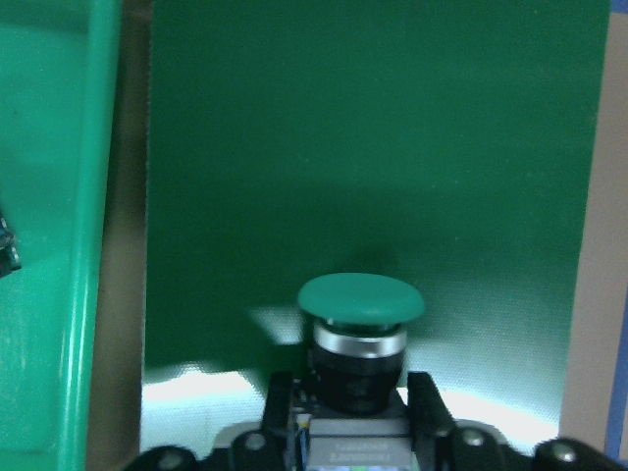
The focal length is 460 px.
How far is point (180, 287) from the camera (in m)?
0.15
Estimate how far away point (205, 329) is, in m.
0.16
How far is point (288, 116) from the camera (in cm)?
15.2
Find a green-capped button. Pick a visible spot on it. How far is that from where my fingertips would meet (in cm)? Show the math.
Where the fingertips would meet: pixel (349, 399), depth ~ 16.0 cm
Green-capped button: pixel (351, 298), depth ~ 13.6 cm
Forward = object depth - fingertip depth = 13.6 - 16.0 = -2.4 cm
Right of the fingertips ~ -0.1 cm
Down from the fingertips ~ -3.9 cm
Straight-line distance = sqrt(forward**2 + right**2 + down**2) = sqrt((-2.4)**2 + (-0.1)**2 + (-3.9)**2) = 4.6 cm
